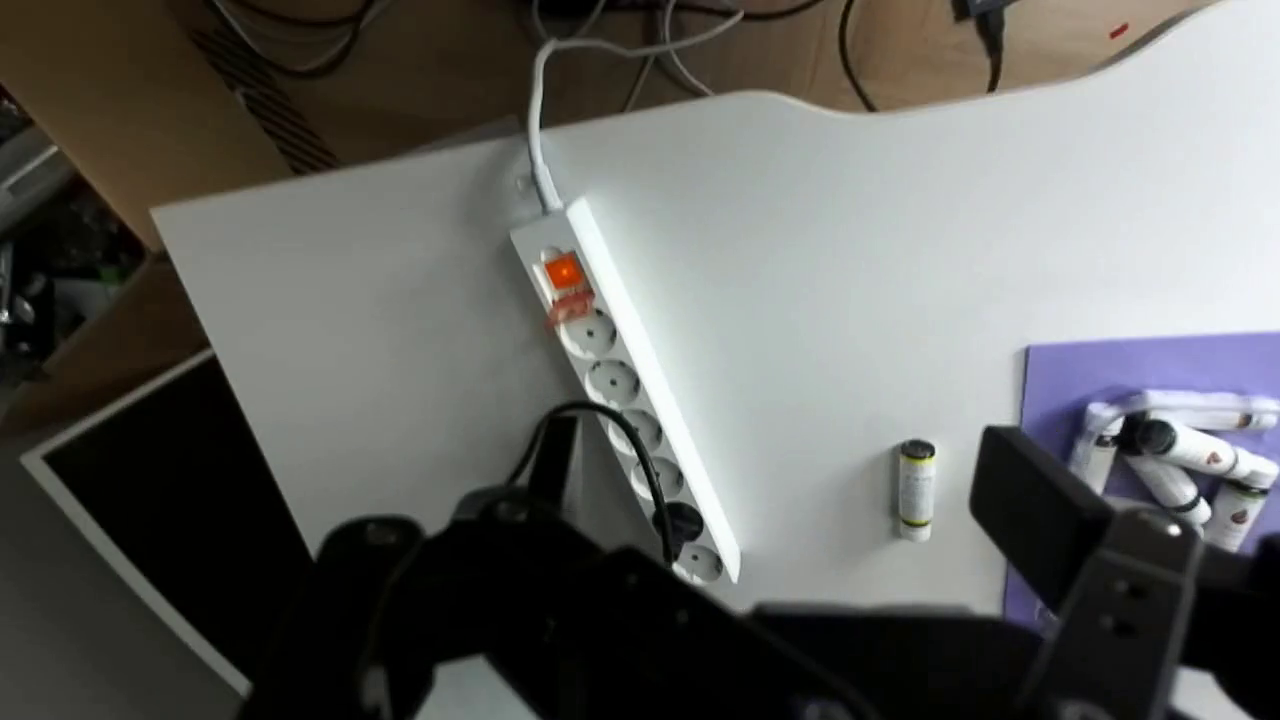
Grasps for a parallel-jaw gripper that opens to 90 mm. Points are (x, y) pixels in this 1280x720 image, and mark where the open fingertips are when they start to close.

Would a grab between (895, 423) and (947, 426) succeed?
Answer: No

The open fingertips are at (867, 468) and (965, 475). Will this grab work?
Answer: Yes

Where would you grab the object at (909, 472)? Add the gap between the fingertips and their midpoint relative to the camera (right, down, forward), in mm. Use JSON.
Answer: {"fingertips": [[884, 491], [946, 492]], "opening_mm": 44, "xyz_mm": [204, 97, 551]}

